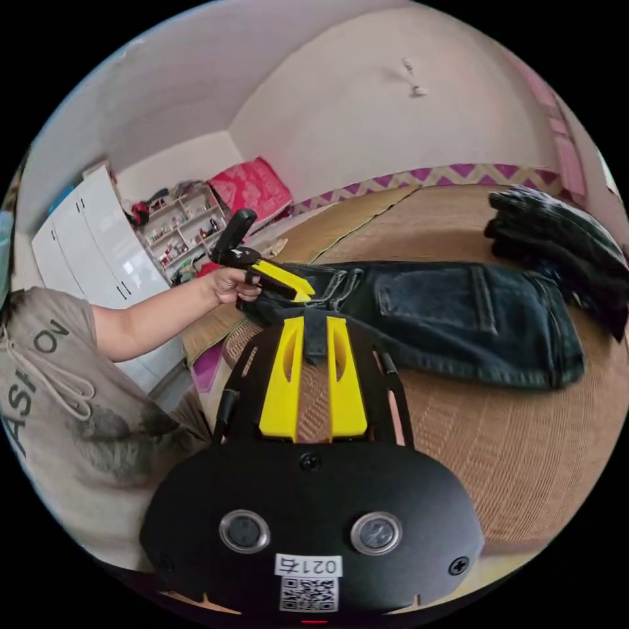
Which sits further from the lens, the spot at <164, 248> or the spot at <434, 194>?
1: the spot at <164, 248>
2: the spot at <434, 194>
=> 1
For this image, determine the depth of the spot at <181, 240>.
1: 2.06 m
2: 1.24 m
3: 3.44 m
4: 0.74 m
=> 1
Of the spot at <348, 213> and the spot at <363, 162>, which one is farther from the camera?
1: the spot at <348, 213>
2: the spot at <363, 162>
=> 2
distance camera the spot at <169, 240>
1: 6.83 m
2: 1.95 m
3: 3.65 m
=> 2
Can you tell how far the spot at <395, 196> is from the camera?
1: 2.52 m
2: 1.20 m
=> 2
Estimate the real-world distance between the spot at <395, 196> and the spot at <434, 194>.
1: 0.07 m
2: 0.15 m
3: 0.33 m
4: 0.71 m
=> 3
